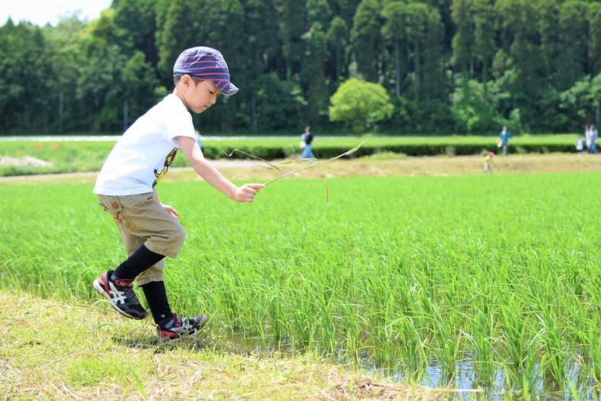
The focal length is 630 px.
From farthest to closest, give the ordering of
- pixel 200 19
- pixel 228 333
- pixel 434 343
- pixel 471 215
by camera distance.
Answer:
pixel 200 19 > pixel 471 215 > pixel 228 333 > pixel 434 343

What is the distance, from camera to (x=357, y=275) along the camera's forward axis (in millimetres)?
4150

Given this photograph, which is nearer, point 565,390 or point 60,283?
point 565,390

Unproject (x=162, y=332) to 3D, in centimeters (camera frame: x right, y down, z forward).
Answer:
(-80, 76, 374)

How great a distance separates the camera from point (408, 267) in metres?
4.37

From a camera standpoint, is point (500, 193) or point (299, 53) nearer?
point (500, 193)

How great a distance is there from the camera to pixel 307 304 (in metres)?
3.74

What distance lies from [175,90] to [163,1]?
225ft

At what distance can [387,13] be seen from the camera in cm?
6334

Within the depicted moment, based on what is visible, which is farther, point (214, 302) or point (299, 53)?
point (299, 53)

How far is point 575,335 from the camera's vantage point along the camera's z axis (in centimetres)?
324

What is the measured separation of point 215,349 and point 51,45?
231ft

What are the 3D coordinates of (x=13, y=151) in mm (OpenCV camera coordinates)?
(-13321, -2278, 30027)

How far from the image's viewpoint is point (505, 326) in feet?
10.3

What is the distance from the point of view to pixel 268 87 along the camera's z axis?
62.4 m

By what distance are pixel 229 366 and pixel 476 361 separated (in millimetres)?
1198

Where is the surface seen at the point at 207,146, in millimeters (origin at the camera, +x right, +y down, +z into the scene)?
(-4341, -2549, 29954)

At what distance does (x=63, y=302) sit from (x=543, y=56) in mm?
63706

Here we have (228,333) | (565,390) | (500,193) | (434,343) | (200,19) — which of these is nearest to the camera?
(565,390)

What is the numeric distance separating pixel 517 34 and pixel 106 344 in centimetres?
6482

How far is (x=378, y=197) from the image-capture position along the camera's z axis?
1109 centimetres

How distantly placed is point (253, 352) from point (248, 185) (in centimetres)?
95

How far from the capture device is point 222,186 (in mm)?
3249
